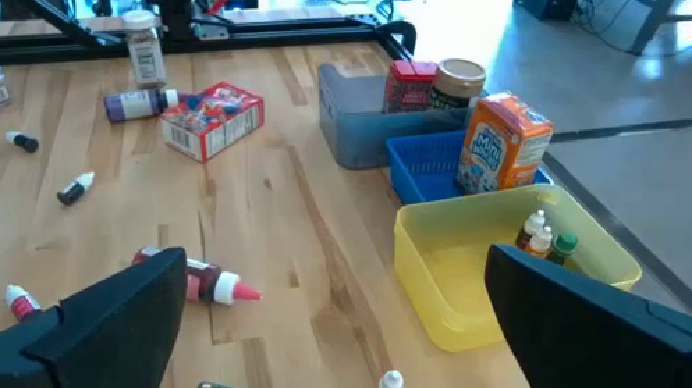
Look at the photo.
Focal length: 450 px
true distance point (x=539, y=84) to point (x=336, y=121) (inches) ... 97.4
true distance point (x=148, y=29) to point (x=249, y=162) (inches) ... 10.1
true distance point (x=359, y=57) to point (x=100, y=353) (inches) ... 30.8
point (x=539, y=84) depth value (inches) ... 105.6
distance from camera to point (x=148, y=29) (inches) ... 24.2
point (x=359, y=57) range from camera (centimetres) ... 79.9
